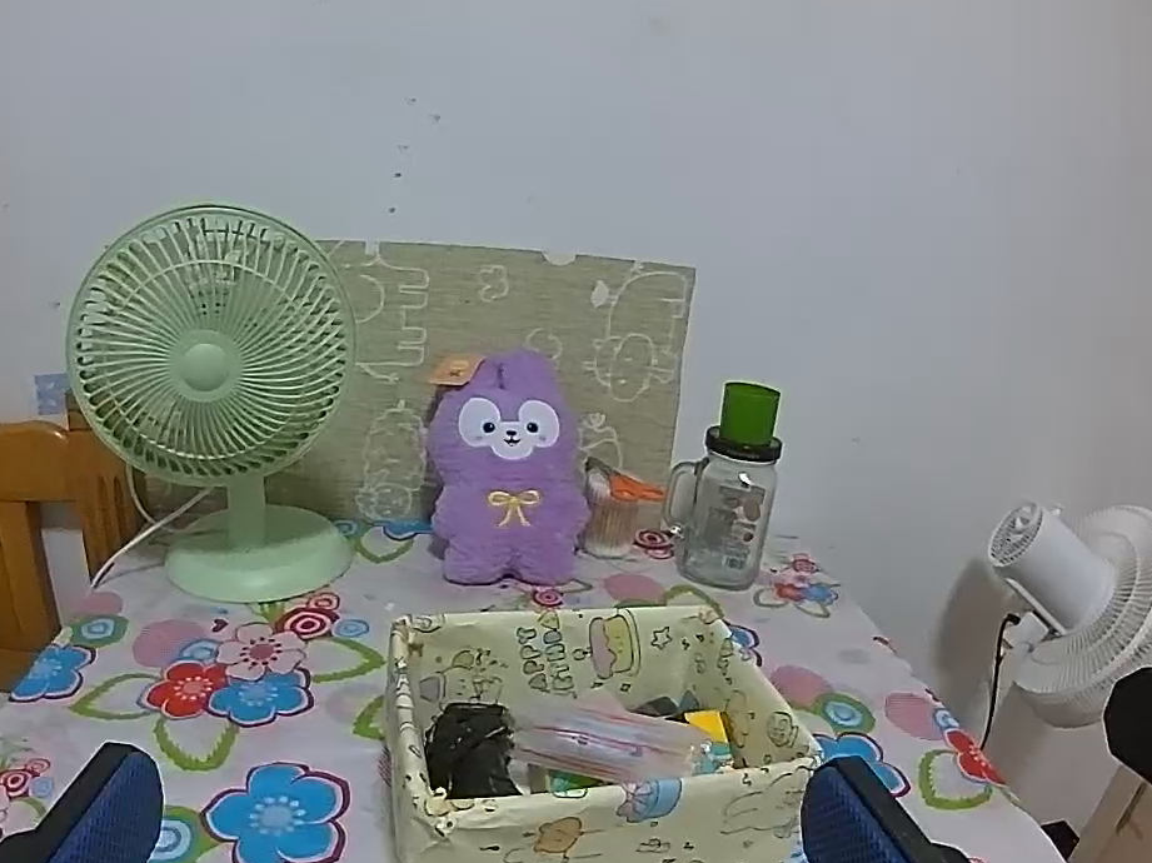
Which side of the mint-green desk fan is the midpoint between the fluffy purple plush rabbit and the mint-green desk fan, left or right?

Right

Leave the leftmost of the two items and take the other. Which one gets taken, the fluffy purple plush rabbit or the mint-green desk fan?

The fluffy purple plush rabbit

